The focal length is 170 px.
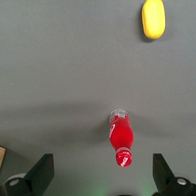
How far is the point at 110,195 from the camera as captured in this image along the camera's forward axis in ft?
1.711

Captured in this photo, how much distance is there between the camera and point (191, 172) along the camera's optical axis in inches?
19.36

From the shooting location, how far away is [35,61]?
420 millimetres

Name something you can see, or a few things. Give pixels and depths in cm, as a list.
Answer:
- coke bottle (119, 143): 31.5 cm

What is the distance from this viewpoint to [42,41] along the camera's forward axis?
1.332ft

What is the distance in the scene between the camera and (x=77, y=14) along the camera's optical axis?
0.387 m

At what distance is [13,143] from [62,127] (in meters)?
0.146

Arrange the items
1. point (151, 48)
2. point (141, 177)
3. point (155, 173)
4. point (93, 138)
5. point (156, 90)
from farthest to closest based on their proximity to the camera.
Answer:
point (141, 177), point (93, 138), point (156, 90), point (151, 48), point (155, 173)

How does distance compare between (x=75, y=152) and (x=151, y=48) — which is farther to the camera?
(x=75, y=152)

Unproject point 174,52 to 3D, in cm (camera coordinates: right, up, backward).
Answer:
(18.8, 11.2, -40.0)

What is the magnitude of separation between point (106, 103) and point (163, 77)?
163mm

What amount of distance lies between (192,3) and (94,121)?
1.220 ft

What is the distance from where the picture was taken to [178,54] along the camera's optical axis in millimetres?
401

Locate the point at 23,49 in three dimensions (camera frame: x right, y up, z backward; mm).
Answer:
(-174, 115, -412)

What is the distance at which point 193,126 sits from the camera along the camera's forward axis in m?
0.452

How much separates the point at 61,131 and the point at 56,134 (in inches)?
0.68

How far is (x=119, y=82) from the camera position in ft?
1.398

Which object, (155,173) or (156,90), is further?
(156,90)
